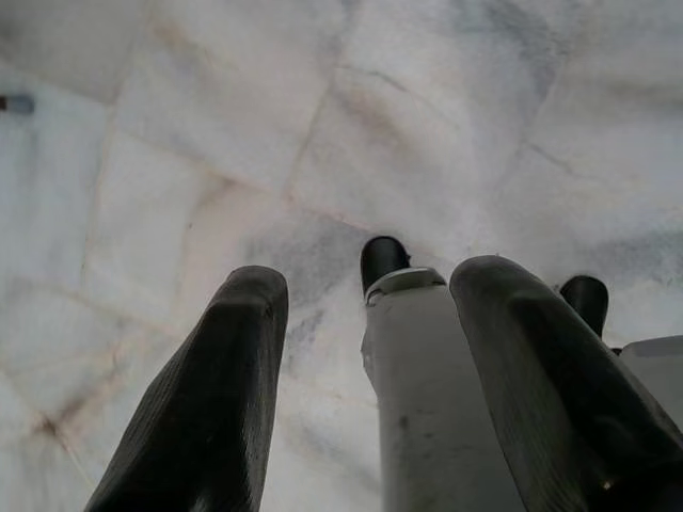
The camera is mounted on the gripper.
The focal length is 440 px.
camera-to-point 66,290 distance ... 66.1 centimetres
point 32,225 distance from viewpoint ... 65.3 centimetres
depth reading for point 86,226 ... 64.9 centimetres
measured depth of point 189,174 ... 63.3 centimetres
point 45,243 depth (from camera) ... 65.5 centimetres
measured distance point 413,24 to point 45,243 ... 63.0 centimetres
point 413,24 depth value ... 59.7 centimetres
